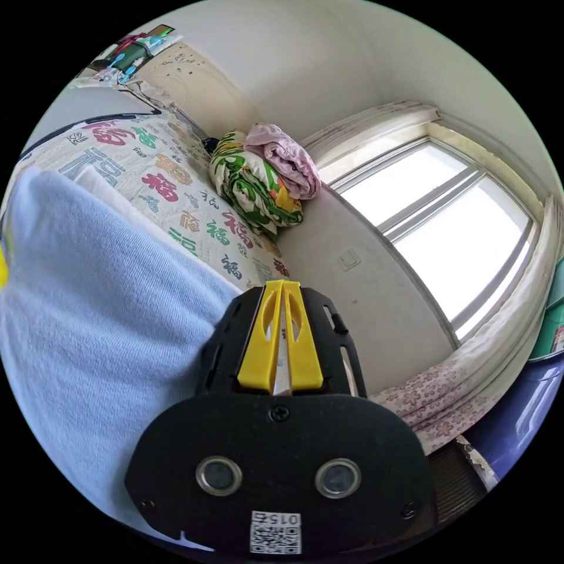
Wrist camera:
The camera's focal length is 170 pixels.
The distance between the lens and the spot at column 345, row 290 is 112.6 cm.
In the real scene, the spot at column 208, row 148 and the spot at column 322, row 215 are separated by 164.1 cm, point to point.
The spot at column 208, row 148 is at a depth of 146.6 cm.
Measured from the camera, the spot at column 422, row 312 is 85.7 cm away.
The straight-line distance between the spot at column 242, row 212 and the spot at column 235, row 196 is 13.4 cm.
The distance from the camera to the spot at column 383, row 261 is 105.5 cm.
The spot at column 322, row 215 has a depth from the camera of 135.3 cm.
The distance from the camera to the spot at column 235, row 196 is 109.4 cm.
